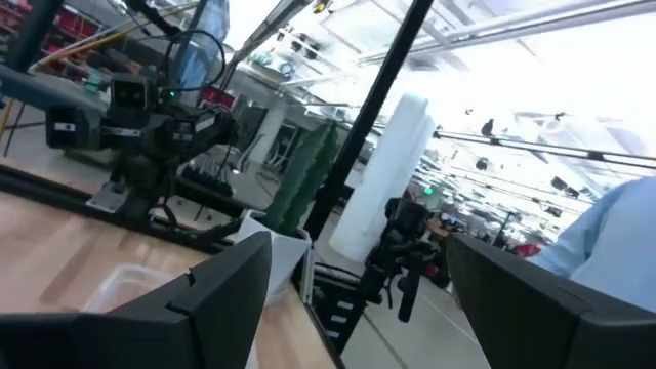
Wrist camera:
Estimate the distance between the camera and the spot at pixel x=166, y=109. Use inches. Format: JSON
Answer: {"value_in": 22.2}
Estimate the distance between the camera and the spot at pixel x=501, y=344. Use inches. Format: JSON
Answer: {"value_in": 3.1}
Estimate the distance between the camera and the spot at pixel x=452, y=95. Use inches. Format: JSON
Answer: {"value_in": 199.6}
Estimate the distance between the camera and the spot at pixel x=190, y=120. Use inches. Format: JSON
Answer: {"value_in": 22.2}
